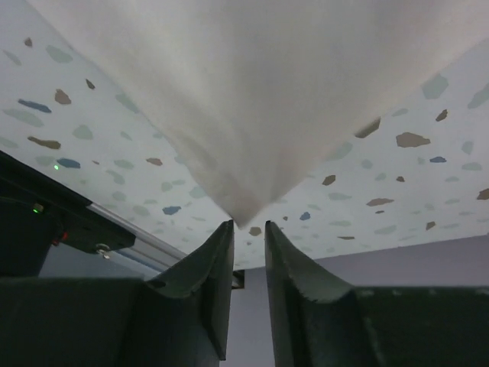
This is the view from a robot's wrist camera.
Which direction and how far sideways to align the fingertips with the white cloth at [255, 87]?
Right by 0.4 cm
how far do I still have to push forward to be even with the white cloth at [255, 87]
5.7 cm
